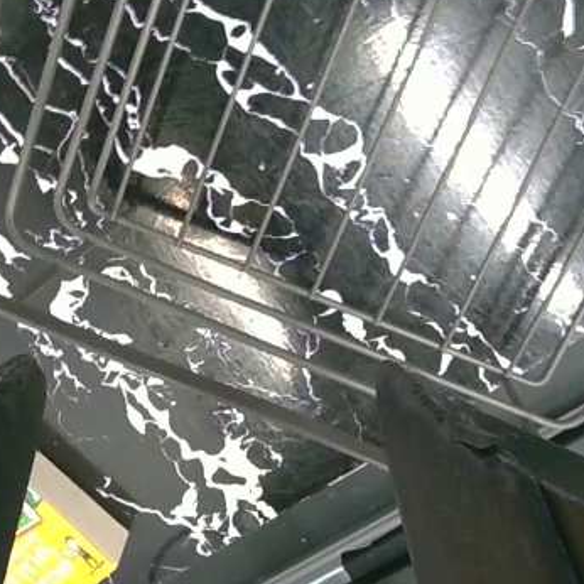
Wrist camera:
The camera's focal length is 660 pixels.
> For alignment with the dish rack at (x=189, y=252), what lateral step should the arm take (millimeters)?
left by 13 mm
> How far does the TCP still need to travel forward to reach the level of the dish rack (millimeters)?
around 124 mm
